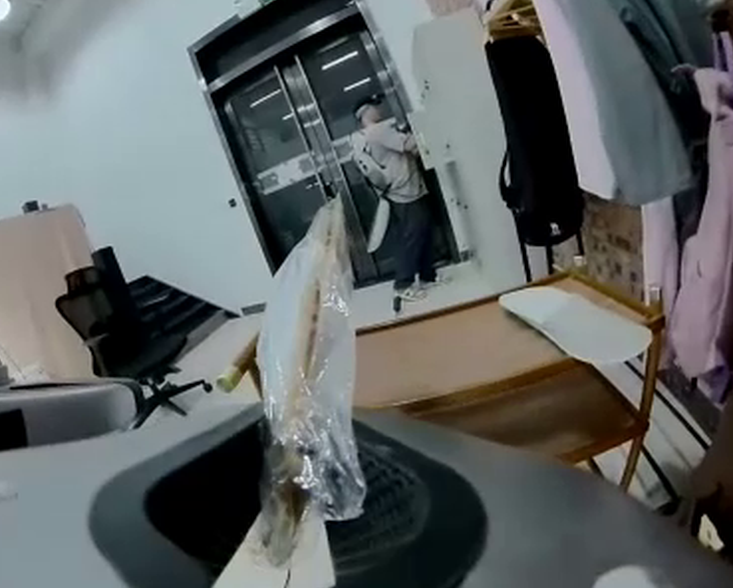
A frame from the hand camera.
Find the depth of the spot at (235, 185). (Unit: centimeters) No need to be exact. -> Estimated at 288cm.
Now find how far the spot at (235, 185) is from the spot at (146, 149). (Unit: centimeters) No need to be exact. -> About 135cm apart.
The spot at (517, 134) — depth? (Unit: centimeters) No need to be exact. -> That's 94cm.
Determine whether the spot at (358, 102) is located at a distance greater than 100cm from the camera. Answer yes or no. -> yes
